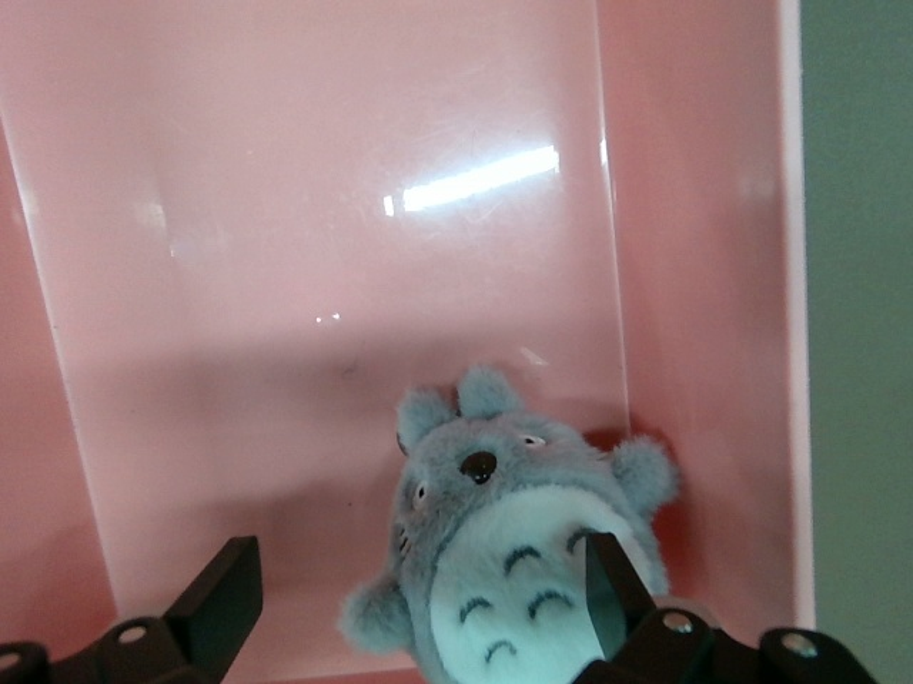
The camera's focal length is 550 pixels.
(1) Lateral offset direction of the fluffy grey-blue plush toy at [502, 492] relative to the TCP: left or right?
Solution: Right
